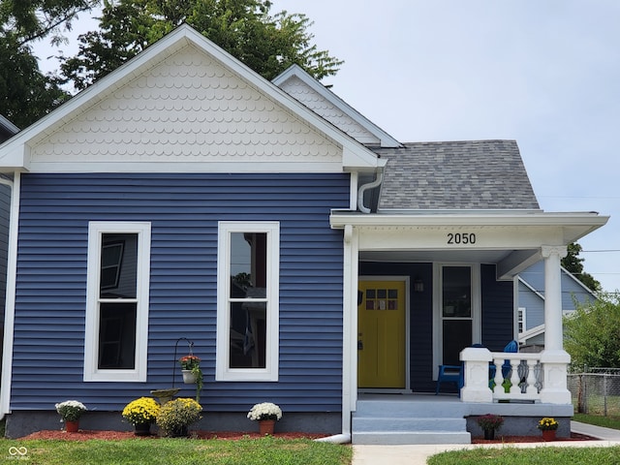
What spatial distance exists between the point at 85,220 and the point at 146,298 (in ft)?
4.75

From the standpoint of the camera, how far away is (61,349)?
1205 centimetres

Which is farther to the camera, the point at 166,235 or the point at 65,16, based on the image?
the point at 65,16

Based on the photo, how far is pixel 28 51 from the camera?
82.0ft

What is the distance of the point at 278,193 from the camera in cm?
1225

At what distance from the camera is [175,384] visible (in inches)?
470

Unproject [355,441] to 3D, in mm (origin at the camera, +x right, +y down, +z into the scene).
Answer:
(596, 2763, 11281)

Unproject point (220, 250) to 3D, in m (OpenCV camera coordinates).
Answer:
(-1.28, 0.26, 12.15)

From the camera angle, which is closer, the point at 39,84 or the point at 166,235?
the point at 166,235

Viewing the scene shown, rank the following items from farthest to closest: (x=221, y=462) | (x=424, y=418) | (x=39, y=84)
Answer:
(x=39, y=84) > (x=424, y=418) > (x=221, y=462)

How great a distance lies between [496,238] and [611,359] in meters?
10.5

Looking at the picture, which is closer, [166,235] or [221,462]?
[221,462]

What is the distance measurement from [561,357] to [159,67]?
23.1ft

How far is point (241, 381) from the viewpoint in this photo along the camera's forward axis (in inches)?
468

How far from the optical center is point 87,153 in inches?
485

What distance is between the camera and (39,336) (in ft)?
39.5

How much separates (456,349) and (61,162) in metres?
7.33

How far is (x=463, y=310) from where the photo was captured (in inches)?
589

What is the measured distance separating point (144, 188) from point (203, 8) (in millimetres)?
16669

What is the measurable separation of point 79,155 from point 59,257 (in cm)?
149

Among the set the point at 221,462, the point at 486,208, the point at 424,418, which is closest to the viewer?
the point at 221,462

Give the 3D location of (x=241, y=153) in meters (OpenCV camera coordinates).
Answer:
(-0.98, -1.14, 12.29)

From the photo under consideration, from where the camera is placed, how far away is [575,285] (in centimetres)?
3794
